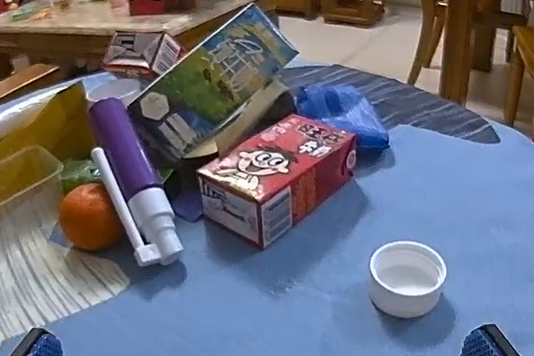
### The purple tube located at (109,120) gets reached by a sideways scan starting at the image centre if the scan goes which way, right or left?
left

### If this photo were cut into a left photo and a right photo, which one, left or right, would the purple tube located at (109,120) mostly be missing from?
right

